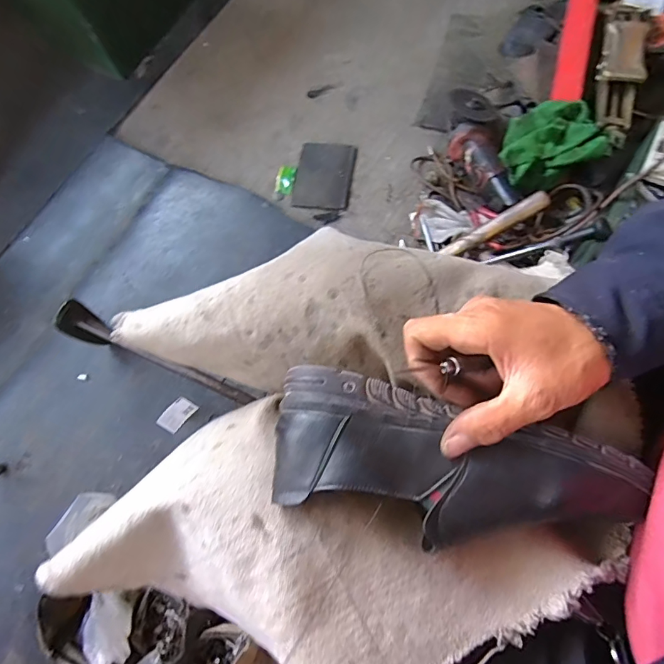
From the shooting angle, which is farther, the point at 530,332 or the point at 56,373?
the point at 56,373

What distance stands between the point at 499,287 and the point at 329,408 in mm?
175

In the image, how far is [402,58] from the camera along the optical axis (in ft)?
3.039

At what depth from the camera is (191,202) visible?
2.775 feet

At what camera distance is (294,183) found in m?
0.859

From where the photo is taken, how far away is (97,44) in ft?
2.700

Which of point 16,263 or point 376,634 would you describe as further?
point 16,263

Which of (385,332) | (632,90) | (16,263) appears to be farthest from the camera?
(16,263)

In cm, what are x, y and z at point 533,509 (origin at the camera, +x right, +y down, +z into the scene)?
(11.7, 10.3, 25.5)

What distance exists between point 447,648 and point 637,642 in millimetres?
110

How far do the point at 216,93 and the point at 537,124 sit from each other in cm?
63.1

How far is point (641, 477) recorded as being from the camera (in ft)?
0.850

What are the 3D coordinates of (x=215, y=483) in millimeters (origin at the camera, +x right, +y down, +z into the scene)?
(-81, 105, 304)

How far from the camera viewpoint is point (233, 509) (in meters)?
0.292

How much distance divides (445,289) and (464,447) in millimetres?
133

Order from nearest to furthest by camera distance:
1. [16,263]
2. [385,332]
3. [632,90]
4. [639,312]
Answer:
[639,312] < [385,332] < [632,90] < [16,263]

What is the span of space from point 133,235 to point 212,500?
0.689 m

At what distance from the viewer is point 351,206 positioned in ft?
2.783

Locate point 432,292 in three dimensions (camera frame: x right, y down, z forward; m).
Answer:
(0.078, -0.031, 0.341)

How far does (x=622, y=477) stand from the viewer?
0.258m

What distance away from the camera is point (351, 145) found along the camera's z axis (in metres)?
0.889

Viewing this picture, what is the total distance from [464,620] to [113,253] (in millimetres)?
815

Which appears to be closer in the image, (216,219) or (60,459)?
(60,459)
